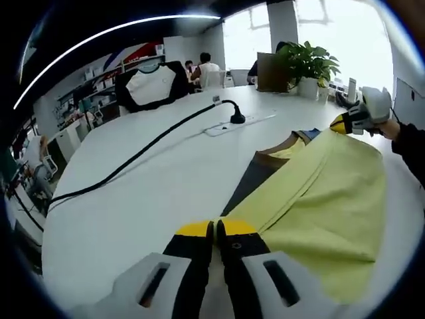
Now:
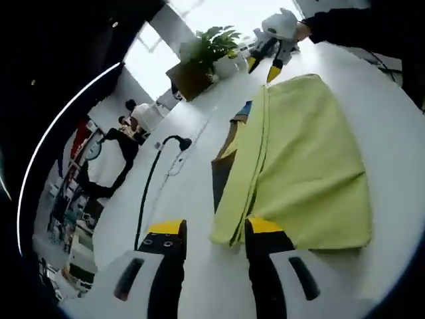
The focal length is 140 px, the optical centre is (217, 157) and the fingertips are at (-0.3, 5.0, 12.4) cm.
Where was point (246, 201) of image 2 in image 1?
[274, 215]
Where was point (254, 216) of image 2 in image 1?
[269, 234]
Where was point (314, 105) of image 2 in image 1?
[368, 175]
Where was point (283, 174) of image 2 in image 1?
[317, 213]
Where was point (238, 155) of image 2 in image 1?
[286, 166]
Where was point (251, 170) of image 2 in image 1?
[294, 189]
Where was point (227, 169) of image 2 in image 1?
[270, 170]
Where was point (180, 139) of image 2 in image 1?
[237, 111]
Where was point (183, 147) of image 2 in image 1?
[234, 120]
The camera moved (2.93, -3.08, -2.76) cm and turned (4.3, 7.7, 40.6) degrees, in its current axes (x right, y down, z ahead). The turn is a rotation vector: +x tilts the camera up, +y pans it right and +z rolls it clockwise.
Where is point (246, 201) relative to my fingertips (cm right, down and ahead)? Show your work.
Match in image 1: (274, 215)
Lens distortion: too large to triangulate
Depth by eye: about 15.2 cm
Right of the camera: about 3.4 cm
Down from the camera: about 5.0 cm
From the fingertips = (right, down, depth) - fingertips = (3.4, 5.0, 15.2) - (-0.3, 5.0, 12.4) = (3.7, 0.0, 2.8) cm
Between the fingers? no
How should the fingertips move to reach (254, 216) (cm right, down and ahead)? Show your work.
Match in image 1: (269, 234)
Lens distortion: too large to triangulate
Depth by eye: about 13.3 cm
Right of the camera: about 3.8 cm
Down from the camera: about 6.1 cm
From the fingertips = (right, down, depth) - fingertips = (3.8, 6.1, 13.3) - (-0.3, 5.0, 12.4) = (4.1, 1.1, 0.9) cm
Between the fingers? maybe
